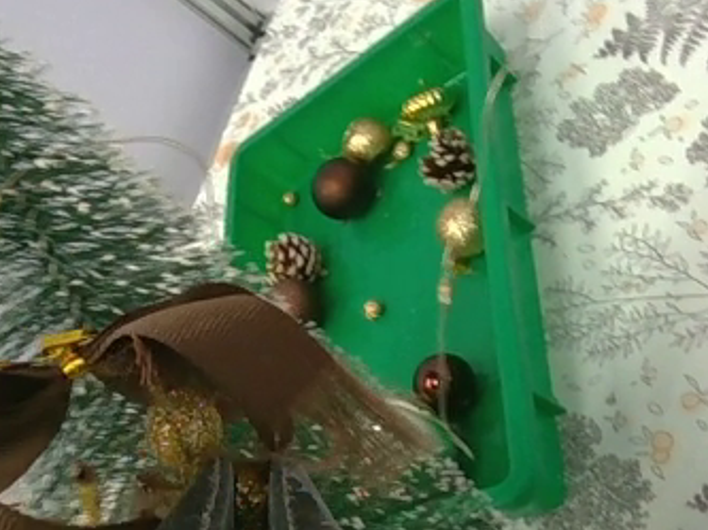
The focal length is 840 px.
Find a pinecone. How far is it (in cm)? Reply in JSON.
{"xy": [449, 162], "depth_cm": 55.1}
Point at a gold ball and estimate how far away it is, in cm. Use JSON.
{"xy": [368, 139], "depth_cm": 62.8}
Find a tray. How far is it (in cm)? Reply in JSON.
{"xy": [383, 256], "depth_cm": 61.3}
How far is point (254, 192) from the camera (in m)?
0.704
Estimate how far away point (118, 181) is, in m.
0.200
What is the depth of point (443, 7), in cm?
56.9
